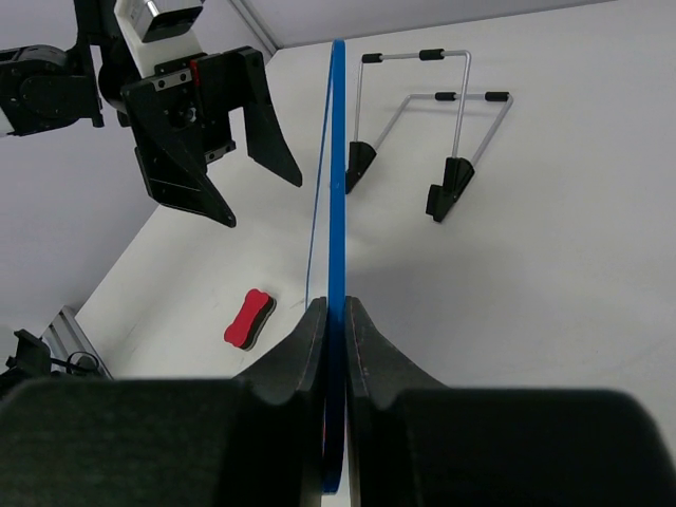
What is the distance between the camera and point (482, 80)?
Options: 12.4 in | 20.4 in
20.4 in

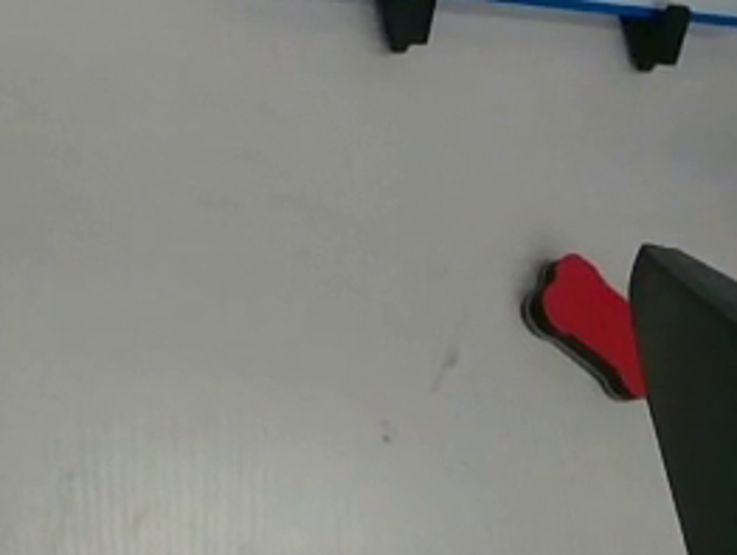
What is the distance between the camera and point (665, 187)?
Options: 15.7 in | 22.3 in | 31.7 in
22.3 in

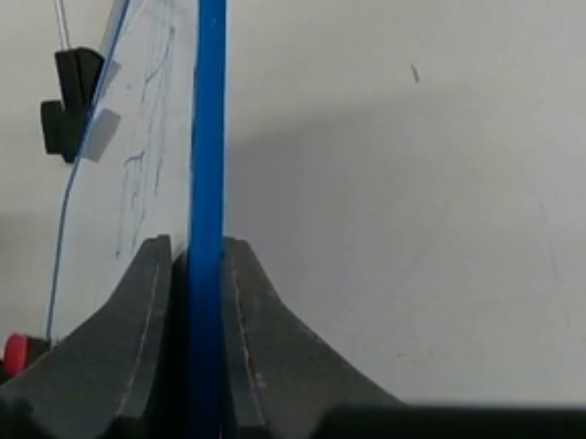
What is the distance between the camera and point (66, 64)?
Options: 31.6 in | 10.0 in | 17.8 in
17.8 in

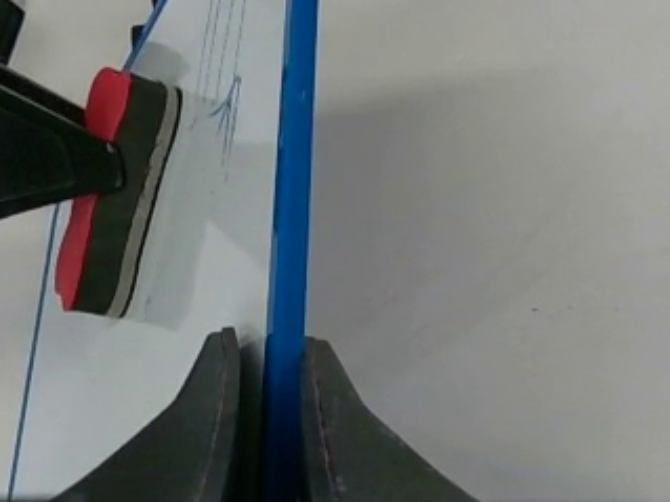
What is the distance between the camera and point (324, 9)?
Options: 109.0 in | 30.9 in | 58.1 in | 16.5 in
16.5 in

